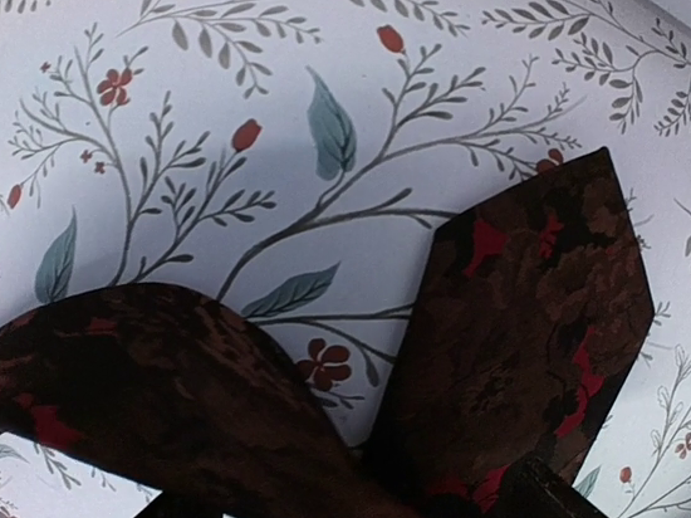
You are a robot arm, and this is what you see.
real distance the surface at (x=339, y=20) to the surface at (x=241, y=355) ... 10 centimeters
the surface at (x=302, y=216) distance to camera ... 12 centimeters
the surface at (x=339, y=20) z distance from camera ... 11 centimeters
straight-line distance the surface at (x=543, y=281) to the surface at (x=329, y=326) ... 6 centimeters
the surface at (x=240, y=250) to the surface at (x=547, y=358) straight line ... 10 centimeters
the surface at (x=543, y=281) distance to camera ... 12 centimeters
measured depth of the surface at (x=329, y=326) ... 12 centimeters
